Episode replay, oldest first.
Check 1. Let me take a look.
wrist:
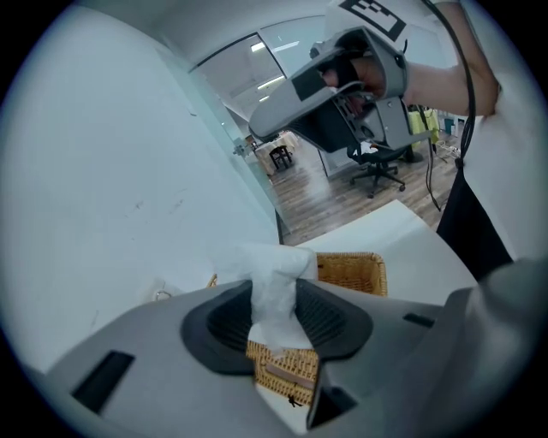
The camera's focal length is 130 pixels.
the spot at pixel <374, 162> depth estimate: 0.957 m
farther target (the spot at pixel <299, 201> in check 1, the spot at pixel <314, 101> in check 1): the spot at pixel <299, 201> in check 1
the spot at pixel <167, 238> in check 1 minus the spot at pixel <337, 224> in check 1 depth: -0.867 m
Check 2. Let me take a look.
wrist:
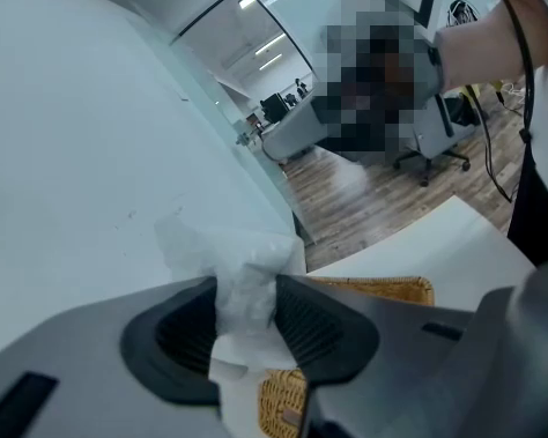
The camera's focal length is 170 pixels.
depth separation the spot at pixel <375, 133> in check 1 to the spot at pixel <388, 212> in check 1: 0.148 m
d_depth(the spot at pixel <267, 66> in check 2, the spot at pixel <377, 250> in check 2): 3.524 m
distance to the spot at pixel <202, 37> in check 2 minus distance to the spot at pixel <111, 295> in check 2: 2.024 m
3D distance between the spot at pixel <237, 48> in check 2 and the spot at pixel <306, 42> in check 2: 3.747 m
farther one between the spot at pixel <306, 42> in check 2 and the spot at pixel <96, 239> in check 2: the spot at pixel <306, 42> in check 2
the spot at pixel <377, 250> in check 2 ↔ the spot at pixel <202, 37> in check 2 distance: 4.544 m
